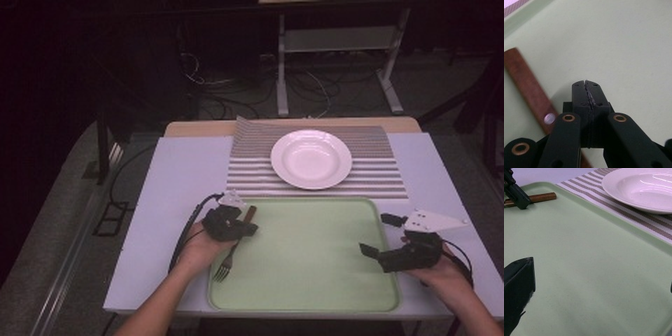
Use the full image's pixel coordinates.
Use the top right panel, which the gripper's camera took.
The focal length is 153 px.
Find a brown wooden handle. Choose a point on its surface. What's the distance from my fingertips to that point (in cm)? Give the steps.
Where the fingertips would meet: pixel (584, 94), depth ≈ 11.4 cm
Brown wooden handle: pixel (528, 84), depth ≈ 11.3 cm
Ahead = object depth − fingertip depth = 11.3 − 11.4 = -0.1 cm
Right of the fingertips ≈ -4.2 cm
Down from the fingertips ≈ -0.7 cm
Distance = √(ahead² + right² + down²) = √((-0.1)² + (-4.2)² + (-0.7)²) = 4.3 cm
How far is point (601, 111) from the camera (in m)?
0.076
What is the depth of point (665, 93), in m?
0.132
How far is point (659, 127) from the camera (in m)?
0.118
